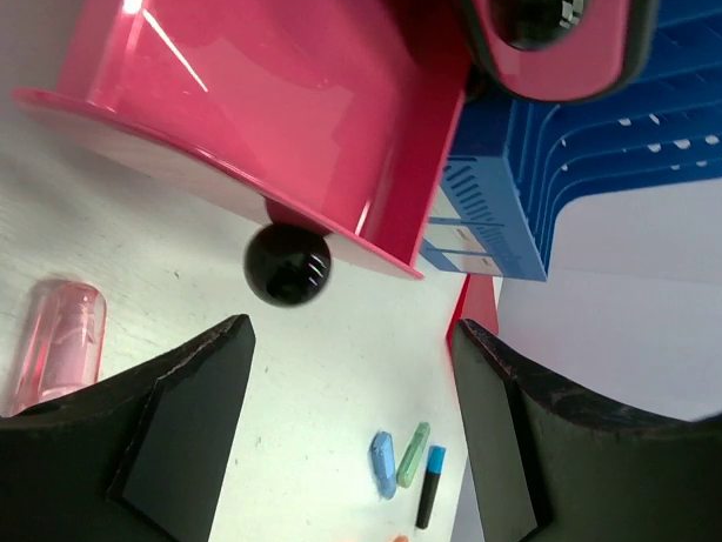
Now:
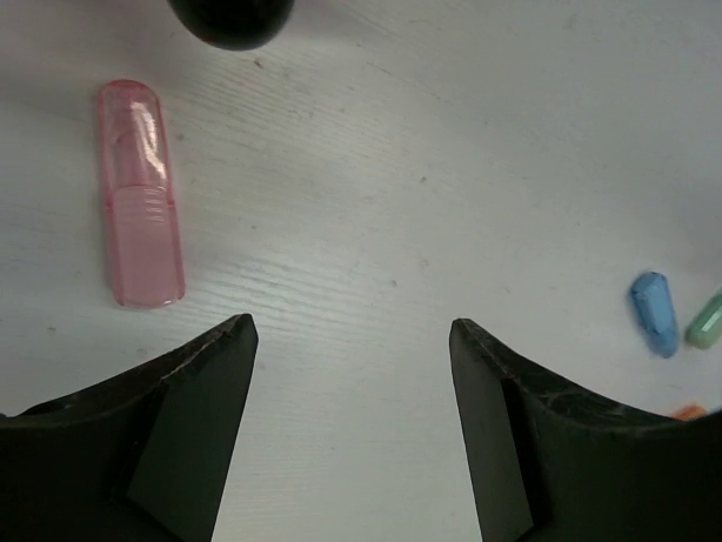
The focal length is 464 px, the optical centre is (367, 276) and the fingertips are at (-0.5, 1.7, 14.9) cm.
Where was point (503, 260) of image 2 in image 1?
[306, 431]
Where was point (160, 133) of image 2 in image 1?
[100, 333]
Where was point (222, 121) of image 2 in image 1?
[139, 321]
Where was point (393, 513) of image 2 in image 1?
out of view
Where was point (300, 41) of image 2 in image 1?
[208, 259]
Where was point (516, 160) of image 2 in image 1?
[319, 353]
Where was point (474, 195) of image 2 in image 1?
[294, 381]
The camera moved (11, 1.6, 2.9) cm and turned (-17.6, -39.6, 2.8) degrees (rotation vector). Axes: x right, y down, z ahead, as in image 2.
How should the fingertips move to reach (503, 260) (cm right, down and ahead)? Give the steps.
In image 1: (306, 431)
Lens distortion: small
Without the rotation = (306, 431) rotated by (17.6, 39.6, -2.8) degrees = (660, 285)
Parallax in x = 660 − 503 = 157 px
Pixels from centre = 660 − 367 = 293 px
Depth = (focal length × move right − pixels from centre × move ahead) / parallax = (464 × 11 − 293 × 2.9) / 157 = (5104 − 849.7) / 157 = 4254.3 / 157 = 27.1 cm
Right of the camera = (x − centre x) × depth / focal length = (503 − 367) × 27.1 / 464 = 7.9 cm
Down from the camera = (y − centre y) × depth / focal length = (260 − 276) × 27.1 / 464 = -0.9 cm
From the fingertips = (right, down, depth) − fingertips = (7.9, -0.9, 27.1) − (-0.5, 1.7, 14.9) = (8.4, -2.6, 12.2) cm
Between the fingers? no
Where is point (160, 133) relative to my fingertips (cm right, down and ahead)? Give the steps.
In image 1: (100, 333)
Lens distortion: small
Without the rotation = (100, 333) rotated by (17.6, 39.6, -2.8) degrees = (447, 189)
Parallax in x = 447 − 160 = 287 px
Pixels from centre = 447 − 367 = 80 px
Depth = (focal length × move right − pixels from centre × move ahead) / parallax = (464 × 11 − 80 × 2.9) / 287 = (5104 − 232) / 287 = 4872 / 287 = 17.0 cm
Right of the camera = (x − centre x) × depth / focal length = (160 − 367) × 17.0 / 464 = -7.6 cm
Down from the camera = (y − centre y) × depth / focal length = (133 − 276) × 17.0 / 464 = -5.2 cm
From the fingertips = (right, down, depth) − fingertips = (-7.6, -5.2, 17.0) − (-0.5, 1.7, 14.9) = (-7.1, -6.9, 2.1) cm
Between the fingers? no
